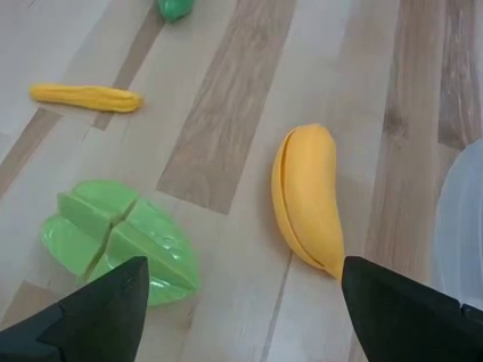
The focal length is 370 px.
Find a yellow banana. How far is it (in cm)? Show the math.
Position in the image: (305, 163)
Endpoints: (300, 126), (311, 264)
Span in pixels = √((311 - 300)² + (264 - 126)²) = 138 px
True span ≈ 8.3 cm
Depth = focal length × true span / span in pixels = 370 × 8.3 / 138 = 22.3 cm
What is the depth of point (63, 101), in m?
0.232
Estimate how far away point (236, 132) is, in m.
0.248
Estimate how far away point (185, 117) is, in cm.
24.6
